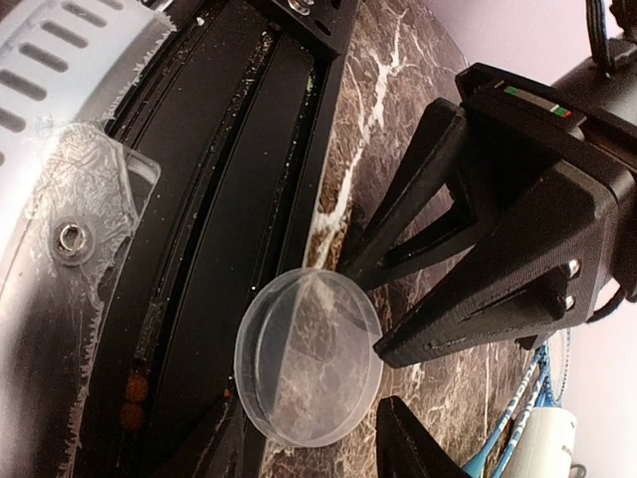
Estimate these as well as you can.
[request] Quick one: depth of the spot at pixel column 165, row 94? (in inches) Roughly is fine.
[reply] Roughly 4 inches.
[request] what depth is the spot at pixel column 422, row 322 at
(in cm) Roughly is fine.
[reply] It's 9 centimetres away.
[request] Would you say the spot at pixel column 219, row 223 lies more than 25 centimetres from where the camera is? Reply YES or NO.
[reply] NO
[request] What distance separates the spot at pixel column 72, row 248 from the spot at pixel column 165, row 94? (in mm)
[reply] Looks like 58 millimetres.
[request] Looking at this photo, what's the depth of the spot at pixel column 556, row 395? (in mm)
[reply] It's 340 millimetres away.
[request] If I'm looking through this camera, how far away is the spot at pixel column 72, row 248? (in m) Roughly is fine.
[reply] About 0.07 metres from the camera.
